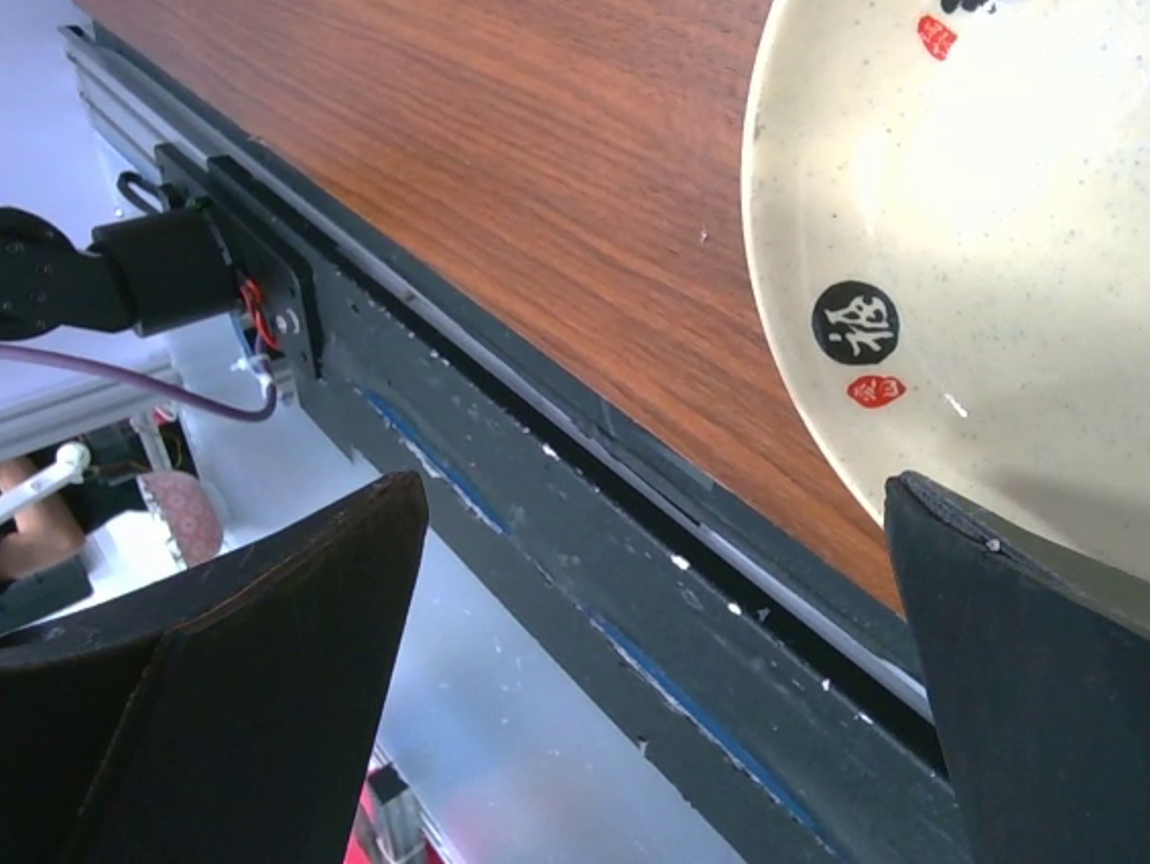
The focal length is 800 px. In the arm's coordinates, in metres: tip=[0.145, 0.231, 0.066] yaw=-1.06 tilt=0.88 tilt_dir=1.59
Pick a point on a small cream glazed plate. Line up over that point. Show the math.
Small cream glazed plate: pixel (1018, 147)
Spot straight below the gripper: (828, 386)
Error right in the picture ≈ 0.033 m
Error up in the picture ≈ 0.059 m
Picture right, in the arm's axes = (cos(yaw), sin(yaw)) = (cos(-1.06), sin(-1.06)) = (0.489, -0.872)
Picture up, in the arm's axes = (-sin(yaw), cos(yaw)) = (0.872, 0.489)
Move = error right * picture right + error up * picture up = 0.033 * (0.489, -0.872) + 0.059 * (0.872, 0.489) = (0.068, 0.000) m
Goal = tip + move = (0.145, 0.231) + (0.068, 0.000) = (0.213, 0.231) m
Distance to move = sqrt(0.068^2 + 0.000^2) = 0.068 m
Lined up before the move (within 0.02 m)? 0.068 >= 0.02, so no
